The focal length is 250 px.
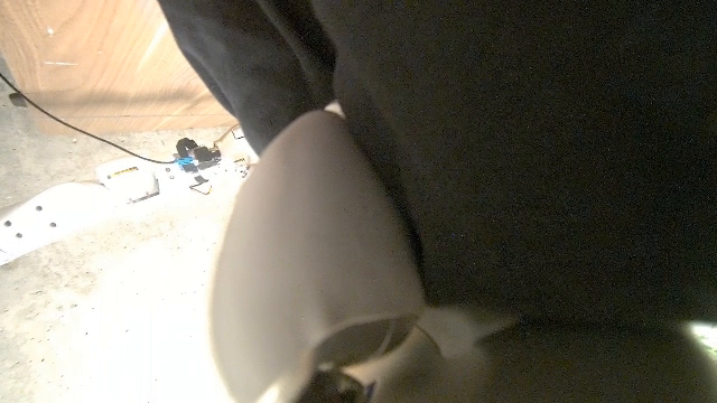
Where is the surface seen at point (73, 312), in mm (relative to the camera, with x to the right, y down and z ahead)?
(-693, 221, 602)

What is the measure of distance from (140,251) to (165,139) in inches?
13.27

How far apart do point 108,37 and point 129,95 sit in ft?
0.831

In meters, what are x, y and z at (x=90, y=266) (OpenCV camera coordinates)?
(-0.689, 0.125, 0.636)

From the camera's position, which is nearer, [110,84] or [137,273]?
[110,84]

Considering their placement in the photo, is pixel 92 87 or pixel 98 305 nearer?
pixel 92 87

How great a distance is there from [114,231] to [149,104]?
37.0cm

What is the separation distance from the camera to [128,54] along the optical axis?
0.298 metres

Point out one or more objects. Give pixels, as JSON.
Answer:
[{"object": "dark shorts", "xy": [527, 146]}]

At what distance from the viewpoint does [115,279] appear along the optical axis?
66.8 centimetres

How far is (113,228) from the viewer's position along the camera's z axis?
0.678 m

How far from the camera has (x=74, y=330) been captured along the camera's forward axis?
0.599 meters

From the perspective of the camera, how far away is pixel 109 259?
66.4 cm

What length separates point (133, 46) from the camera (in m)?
0.283

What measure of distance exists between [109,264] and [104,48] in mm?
621

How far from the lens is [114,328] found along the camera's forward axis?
25.76 inches

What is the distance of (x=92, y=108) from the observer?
1.549ft
